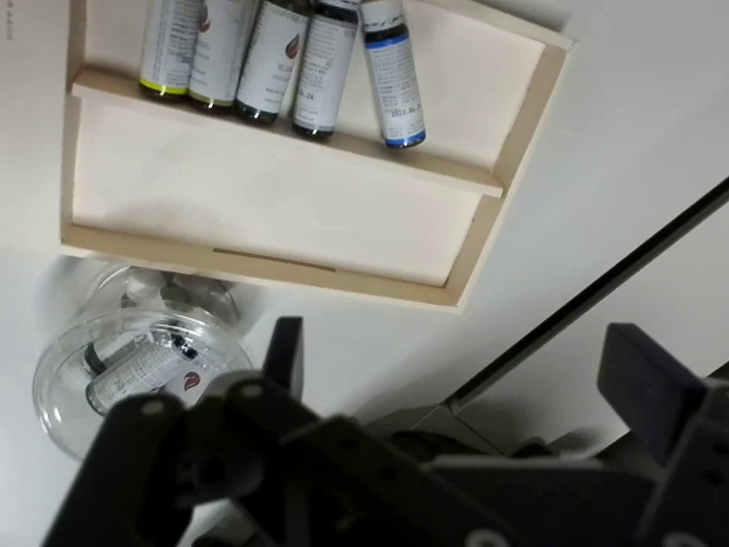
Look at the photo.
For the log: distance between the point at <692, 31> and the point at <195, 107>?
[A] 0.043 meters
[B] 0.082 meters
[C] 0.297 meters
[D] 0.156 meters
C
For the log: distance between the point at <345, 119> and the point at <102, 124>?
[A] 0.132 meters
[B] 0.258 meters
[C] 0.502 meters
A
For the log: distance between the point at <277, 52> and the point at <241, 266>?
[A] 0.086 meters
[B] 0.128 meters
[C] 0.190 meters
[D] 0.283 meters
B
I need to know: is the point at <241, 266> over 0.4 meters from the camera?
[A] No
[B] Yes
A
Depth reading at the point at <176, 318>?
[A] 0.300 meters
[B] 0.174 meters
A
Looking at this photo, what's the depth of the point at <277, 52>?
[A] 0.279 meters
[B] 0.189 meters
A
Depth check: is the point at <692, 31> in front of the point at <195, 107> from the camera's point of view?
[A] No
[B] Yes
A
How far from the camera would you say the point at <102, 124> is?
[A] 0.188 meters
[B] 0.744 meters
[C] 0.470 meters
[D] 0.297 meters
D
